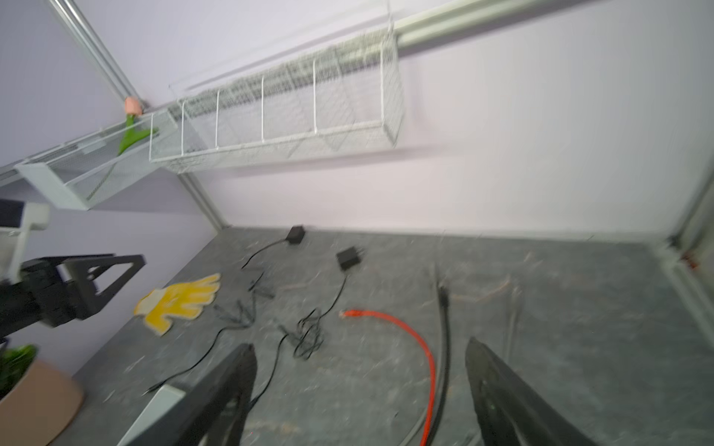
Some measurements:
i need the depth for the point at (x=351, y=339)
A rough figure will do. Use a full sentence. Answer: From where the picture was taken, the point at (x=351, y=339) is about 0.45 metres away.
I need the actual distance from the point at (x=444, y=160) to the point at (x=601, y=48), not the on-screen one. A rough figure will do. Use a full sentence. Answer: Between the point at (x=444, y=160) and the point at (x=601, y=48), the distance is 0.26 metres.
Can you tell how far the point at (x=209, y=132) is from the camera? A rough figure will do. Use a full sentence. Answer: The camera sees the point at (x=209, y=132) at a depth of 0.69 metres.
In three-dimensional space, how far apart are the point at (x=197, y=113) and the point at (x=457, y=160)? A rough figure will do. Use a full sentence. Answer: The Euclidean distance from the point at (x=197, y=113) to the point at (x=457, y=160) measures 0.65 metres.
Looking at this photo, what's the depth of the point at (x=444, y=160)? A rough figure will do. Use a full sentence. Answer: The depth of the point at (x=444, y=160) is 0.52 metres.
